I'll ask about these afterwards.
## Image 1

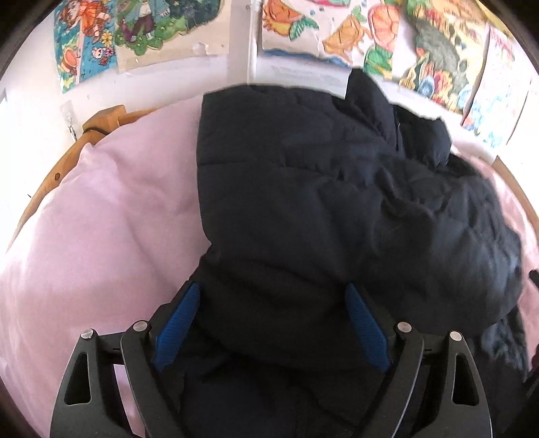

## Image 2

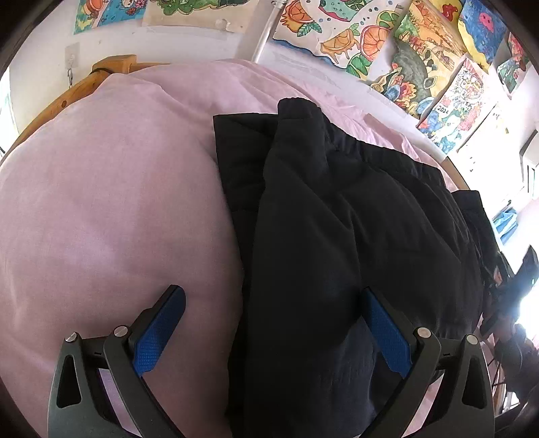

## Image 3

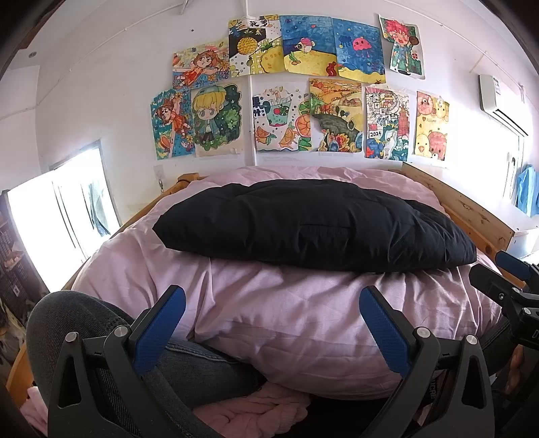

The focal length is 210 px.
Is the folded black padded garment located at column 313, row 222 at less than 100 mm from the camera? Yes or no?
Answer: no
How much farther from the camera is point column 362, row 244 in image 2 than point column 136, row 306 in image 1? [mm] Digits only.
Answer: 25
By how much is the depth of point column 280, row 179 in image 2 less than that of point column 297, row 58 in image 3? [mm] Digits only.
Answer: 547
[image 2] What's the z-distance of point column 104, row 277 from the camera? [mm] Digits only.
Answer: 80
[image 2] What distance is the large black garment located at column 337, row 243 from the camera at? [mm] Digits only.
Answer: 108
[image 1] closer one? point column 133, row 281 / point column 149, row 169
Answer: point column 133, row 281
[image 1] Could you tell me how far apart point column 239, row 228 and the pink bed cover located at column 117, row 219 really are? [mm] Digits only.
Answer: 100
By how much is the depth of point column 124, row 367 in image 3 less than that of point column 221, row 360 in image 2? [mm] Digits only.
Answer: 47
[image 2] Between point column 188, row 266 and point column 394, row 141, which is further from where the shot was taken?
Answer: point column 394, row 141
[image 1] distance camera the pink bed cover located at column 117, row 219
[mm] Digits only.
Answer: 126
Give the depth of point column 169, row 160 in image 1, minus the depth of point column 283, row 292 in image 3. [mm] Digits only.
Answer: -99
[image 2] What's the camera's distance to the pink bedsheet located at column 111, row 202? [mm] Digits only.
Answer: 98
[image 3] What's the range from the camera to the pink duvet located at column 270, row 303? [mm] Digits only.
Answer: 250
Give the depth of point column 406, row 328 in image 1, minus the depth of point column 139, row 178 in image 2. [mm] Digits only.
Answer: -54
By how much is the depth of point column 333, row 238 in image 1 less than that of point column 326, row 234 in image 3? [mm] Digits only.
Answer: 125
